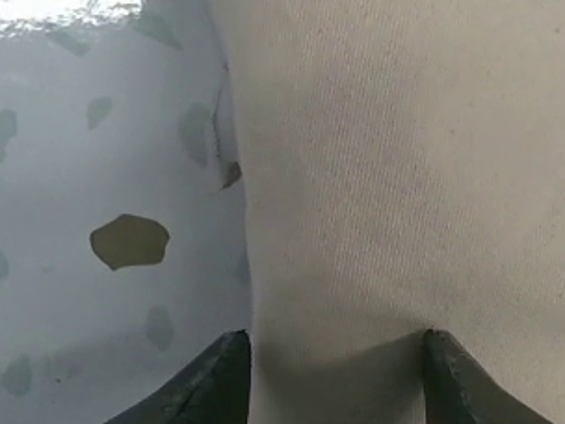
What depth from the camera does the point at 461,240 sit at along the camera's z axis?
0.516ft

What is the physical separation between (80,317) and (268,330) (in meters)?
0.055

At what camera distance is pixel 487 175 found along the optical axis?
15.8 cm

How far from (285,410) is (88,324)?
0.058m

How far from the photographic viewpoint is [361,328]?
157 millimetres

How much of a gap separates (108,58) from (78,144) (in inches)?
0.87

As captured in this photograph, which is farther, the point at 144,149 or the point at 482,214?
the point at 144,149

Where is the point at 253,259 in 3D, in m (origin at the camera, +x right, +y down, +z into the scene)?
(-0.006, 0.010, 0.161)

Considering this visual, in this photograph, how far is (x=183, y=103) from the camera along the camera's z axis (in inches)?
7.51

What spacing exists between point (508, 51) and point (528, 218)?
0.126 ft

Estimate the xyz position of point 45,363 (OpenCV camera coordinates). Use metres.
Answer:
(-0.057, 0.037, 0.186)

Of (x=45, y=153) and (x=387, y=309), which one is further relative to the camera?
(x=45, y=153)

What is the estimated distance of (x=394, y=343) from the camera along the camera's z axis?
6.24 inches

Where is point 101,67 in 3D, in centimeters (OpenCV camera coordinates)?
(-4.3, -3.5, 18.3)

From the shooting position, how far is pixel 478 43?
6.12 inches

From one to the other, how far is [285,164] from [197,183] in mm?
48

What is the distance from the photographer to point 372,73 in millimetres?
149

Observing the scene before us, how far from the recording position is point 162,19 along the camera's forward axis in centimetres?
18.7

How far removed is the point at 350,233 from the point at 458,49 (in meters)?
0.046

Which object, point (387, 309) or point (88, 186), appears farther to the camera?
point (88, 186)

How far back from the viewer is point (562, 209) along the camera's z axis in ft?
0.545
